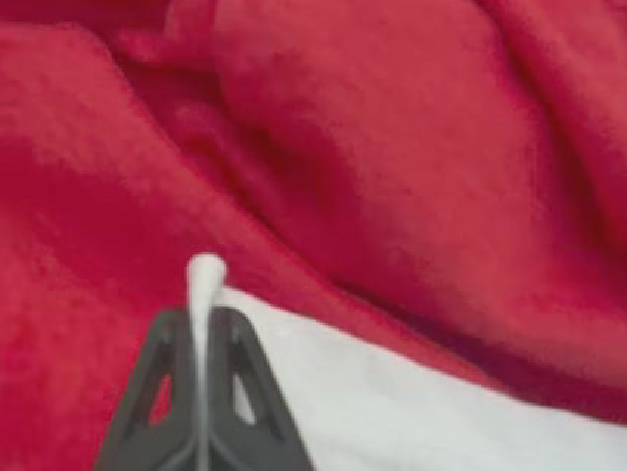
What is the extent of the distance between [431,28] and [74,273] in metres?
0.077

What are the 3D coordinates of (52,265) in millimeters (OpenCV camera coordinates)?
(-50, 6, 135)

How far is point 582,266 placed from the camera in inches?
4.92

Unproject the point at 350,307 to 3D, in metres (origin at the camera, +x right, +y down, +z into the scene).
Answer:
(0.006, 0.013, 0.126)

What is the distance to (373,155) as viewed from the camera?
0.385ft

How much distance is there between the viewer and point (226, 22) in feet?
0.395

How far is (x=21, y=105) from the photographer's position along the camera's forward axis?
0.138m

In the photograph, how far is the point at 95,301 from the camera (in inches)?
5.15

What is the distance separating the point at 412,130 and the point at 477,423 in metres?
0.049

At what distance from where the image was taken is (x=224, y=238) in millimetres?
127

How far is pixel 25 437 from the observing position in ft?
0.367

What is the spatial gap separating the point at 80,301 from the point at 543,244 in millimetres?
81

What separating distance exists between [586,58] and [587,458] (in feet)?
0.216

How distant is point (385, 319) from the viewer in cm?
12.6

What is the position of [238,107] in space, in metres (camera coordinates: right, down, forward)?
(-0.013, -0.022, 0.125)

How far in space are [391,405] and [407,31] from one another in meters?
0.062

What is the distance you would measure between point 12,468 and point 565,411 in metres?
0.093

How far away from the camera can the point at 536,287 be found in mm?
123
